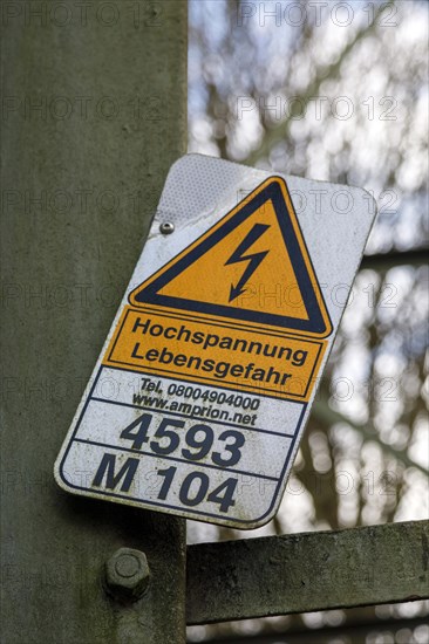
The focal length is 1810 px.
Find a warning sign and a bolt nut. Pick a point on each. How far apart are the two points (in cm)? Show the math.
Warning sign: at (217, 348), depth: about 150.7 cm
Bolt nut: at (127, 575), depth: about 141.5 cm
Difference in the image plane: about 19.0 cm
Depth difference = 150.7 - 141.5 = 9.2 cm
Total distance = sqrt(difference in the image plane^2 + depth difference^2) = sqrt(19.0^2 + 9.2^2) = 21.1 cm
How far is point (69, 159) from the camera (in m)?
1.578
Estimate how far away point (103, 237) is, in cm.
155.1
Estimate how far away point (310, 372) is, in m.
1.499
